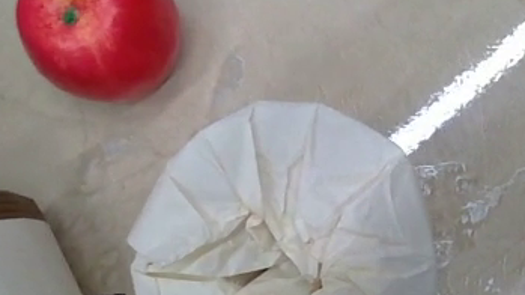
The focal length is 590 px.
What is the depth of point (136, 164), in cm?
33.7
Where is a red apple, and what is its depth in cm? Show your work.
Location: (98, 29)
Edge pixels: (17, 24), (178, 24)
Span in the image = 178 − 17 = 161 px
Physical span ≈ 7.6 cm
Depth = focal length × physical span ÷ span in the image = 590 × 7.6 ÷ 161 = 27.9 cm
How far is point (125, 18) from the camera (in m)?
0.28
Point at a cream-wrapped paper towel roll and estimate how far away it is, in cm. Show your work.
Location: (283, 273)
Edge pixels: (134, 277), (434, 251)
Span in the image = √((434 − 134)² + (277 − 251)²) = 301 px
Physical span ≈ 10.8 cm
Depth = focal length × physical span ÷ span in the image = 590 × 10.8 ÷ 301 = 21.2 cm
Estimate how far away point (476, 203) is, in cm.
30.9
